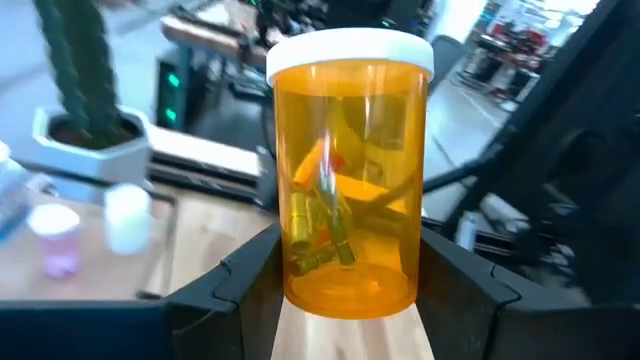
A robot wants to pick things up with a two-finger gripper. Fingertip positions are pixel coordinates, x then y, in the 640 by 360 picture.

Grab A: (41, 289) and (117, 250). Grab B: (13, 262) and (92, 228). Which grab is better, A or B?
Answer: B

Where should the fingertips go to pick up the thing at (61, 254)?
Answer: [[22, 239], [92, 250]]

